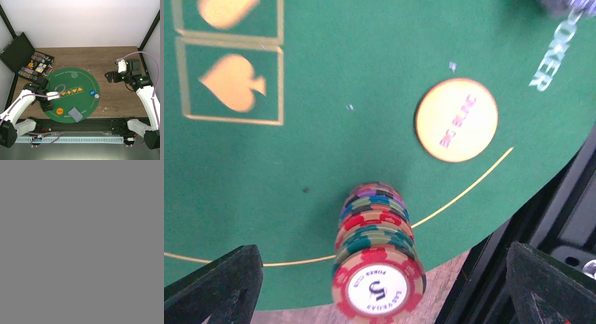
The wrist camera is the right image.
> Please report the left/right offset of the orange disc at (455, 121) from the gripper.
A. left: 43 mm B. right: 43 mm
B. right: 43 mm
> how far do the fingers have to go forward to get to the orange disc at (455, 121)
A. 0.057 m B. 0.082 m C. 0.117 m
B. 0.082 m
